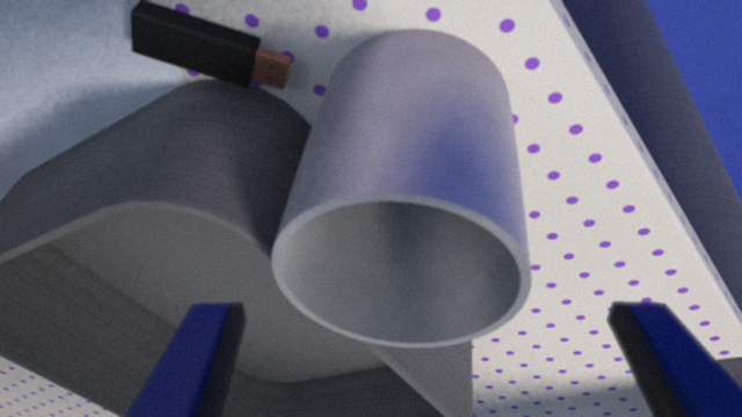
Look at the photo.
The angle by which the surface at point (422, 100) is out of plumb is 1 degree.
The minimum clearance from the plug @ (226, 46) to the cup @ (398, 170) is 1.4cm.
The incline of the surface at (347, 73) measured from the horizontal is 88 degrees.
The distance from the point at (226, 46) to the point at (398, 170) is 8.8cm.
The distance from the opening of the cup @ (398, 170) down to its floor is 7.6cm.
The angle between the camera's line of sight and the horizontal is 42 degrees.
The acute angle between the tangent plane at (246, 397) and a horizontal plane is 90 degrees.
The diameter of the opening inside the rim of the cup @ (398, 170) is 6.7cm.
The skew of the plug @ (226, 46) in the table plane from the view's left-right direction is 16 degrees.
